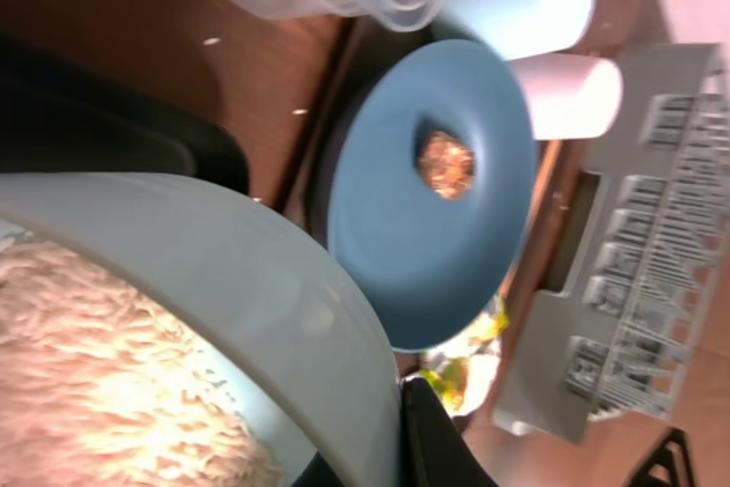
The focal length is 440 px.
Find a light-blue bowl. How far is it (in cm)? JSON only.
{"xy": [423, 248], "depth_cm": 34.5}
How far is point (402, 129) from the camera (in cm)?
29.5
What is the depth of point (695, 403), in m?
0.867
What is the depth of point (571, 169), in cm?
50.5
